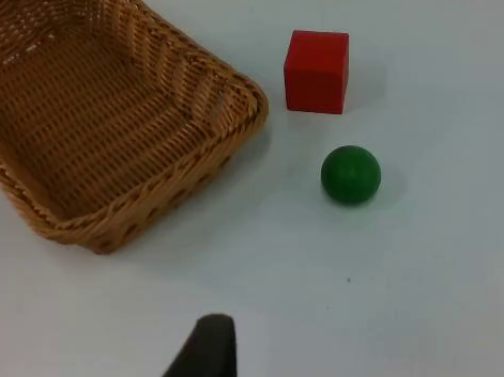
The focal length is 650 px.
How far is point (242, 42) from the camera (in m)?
0.616
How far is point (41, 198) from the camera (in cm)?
42.9
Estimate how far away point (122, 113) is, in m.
0.548
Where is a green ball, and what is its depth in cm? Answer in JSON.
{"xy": [350, 175], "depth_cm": 45.6}
